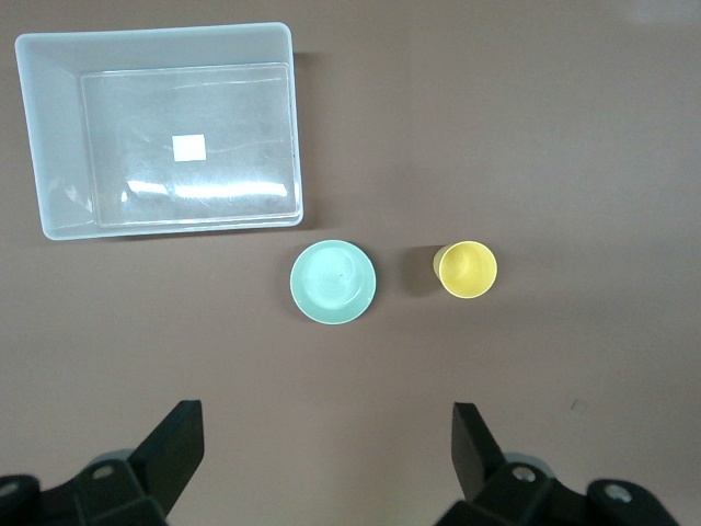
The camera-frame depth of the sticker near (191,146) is 606 mm.
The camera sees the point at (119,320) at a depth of 629 mm.
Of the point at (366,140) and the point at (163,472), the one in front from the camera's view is the point at (163,472).
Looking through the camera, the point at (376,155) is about 619 mm away.
